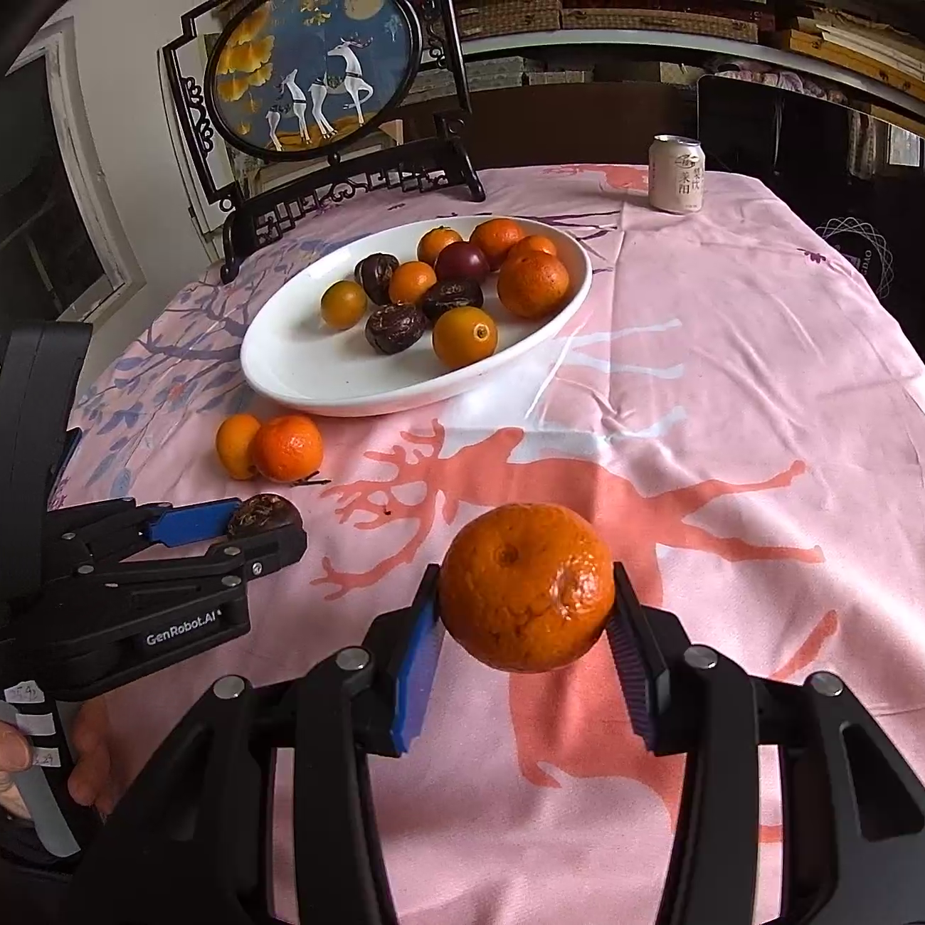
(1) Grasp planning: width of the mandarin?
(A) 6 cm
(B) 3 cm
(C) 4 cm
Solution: (C) 4 cm
